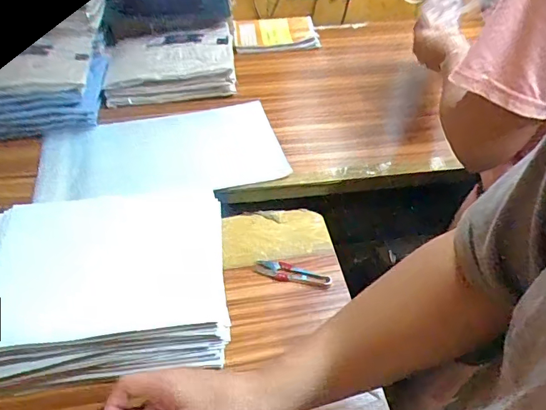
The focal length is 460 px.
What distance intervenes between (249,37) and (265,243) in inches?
25.07

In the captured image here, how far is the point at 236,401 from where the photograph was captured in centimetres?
38.9

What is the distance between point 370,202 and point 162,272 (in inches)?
14.80

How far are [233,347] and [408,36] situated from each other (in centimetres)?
92.8

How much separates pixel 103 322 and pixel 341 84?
2.185 ft

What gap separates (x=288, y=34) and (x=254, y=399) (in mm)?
957

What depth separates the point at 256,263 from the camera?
62.6 cm

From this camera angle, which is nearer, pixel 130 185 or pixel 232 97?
pixel 130 185

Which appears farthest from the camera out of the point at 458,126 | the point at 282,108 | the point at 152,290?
the point at 282,108

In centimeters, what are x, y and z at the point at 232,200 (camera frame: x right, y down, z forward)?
(-6.7, -0.8, 75.0)

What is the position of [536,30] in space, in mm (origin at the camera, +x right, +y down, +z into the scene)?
(249, -164, 432)

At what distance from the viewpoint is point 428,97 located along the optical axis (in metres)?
0.95

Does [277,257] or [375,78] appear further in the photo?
[375,78]

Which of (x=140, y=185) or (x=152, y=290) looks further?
(x=140, y=185)

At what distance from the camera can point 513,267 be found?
0.32 m

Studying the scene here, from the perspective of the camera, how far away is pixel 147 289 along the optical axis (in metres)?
0.63

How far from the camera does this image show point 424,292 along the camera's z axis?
387mm

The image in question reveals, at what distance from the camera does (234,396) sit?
391mm

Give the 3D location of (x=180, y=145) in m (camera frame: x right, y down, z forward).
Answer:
(-0.173, -0.110, 0.857)

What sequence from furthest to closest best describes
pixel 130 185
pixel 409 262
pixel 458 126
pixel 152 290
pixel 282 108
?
pixel 282 108
pixel 130 185
pixel 152 290
pixel 458 126
pixel 409 262

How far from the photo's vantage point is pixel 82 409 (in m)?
0.47

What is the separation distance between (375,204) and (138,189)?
1.411 ft

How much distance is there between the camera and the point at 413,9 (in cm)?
121.4
